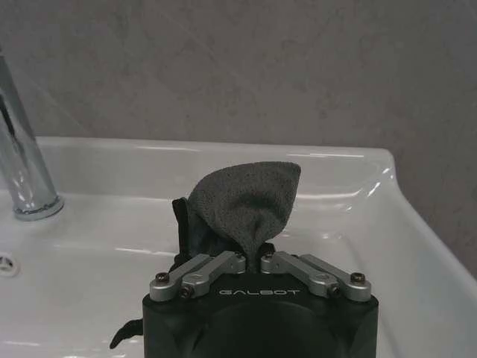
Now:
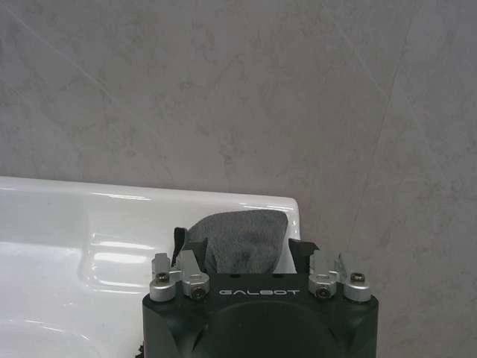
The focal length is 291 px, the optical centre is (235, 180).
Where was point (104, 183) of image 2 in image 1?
[208, 141]
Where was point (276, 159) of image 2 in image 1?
[370, 110]
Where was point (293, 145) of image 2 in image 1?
[387, 95]
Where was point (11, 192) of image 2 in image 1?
[133, 151]
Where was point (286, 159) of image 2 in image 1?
[379, 110]
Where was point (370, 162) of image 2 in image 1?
[467, 109]
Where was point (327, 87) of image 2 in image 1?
[426, 34]
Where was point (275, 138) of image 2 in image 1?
[369, 89]
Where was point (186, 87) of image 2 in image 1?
[287, 45]
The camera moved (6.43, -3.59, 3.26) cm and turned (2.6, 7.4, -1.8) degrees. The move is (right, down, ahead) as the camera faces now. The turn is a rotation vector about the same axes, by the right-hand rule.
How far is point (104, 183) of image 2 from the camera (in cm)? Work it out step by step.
In image 1: (208, 141)
Lens distortion: small
Without the rotation = (208, 141) rotated by (-2.6, -7.4, 1.8) degrees = (171, 152)
Disparity in x = 171 − 104 = 67 px
Pixels from centre = 171 − 235 = -64 px
Depth = (focal length × move right − pixels from centre × move ahead) ÷ disparity = (291 × 6.43 − (-64) × 3.26) ÷ 67 = (1871.13 − (-208.64)) ÷ 67 = 2079.77 ÷ 67 = 31.0 cm
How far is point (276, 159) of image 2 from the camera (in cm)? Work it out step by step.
In image 1: (370, 110)
Lens distortion: small
Without the rotation = (370, 110) rotated by (-2.6, -7.4, 1.8) degrees = (327, 130)
Disparity in x = 327 − 276 = 51 px
Pixels from centre = 327 − 235 = 92 px
Depth = (focal length × move right − pixels from centre × move ahead) ÷ disparity = (291 × 6.43 − 92 × 3.26) ÷ 51 = (1871.13 − 299.92) ÷ 51 = 1571.21 ÷ 51 = 30.8 cm
